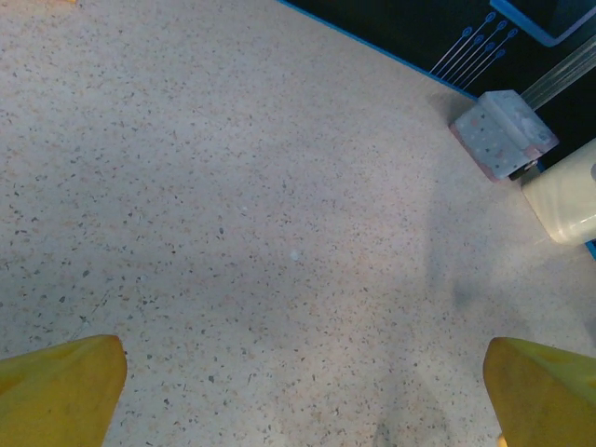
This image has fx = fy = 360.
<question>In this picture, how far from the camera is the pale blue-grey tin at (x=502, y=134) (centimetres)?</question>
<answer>The camera is 55.6 cm from the pale blue-grey tin at (x=502, y=134).</answer>
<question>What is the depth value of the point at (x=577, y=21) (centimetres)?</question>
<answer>Maybe 70.1 cm.</answer>
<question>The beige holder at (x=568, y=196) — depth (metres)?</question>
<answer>Roughly 0.573 m.</answer>
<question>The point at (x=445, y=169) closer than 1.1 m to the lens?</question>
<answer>Yes</answer>
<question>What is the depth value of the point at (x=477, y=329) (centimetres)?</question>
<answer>Somewhere near 37.2 cm.</answer>
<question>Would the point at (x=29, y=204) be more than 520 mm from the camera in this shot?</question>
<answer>No</answer>
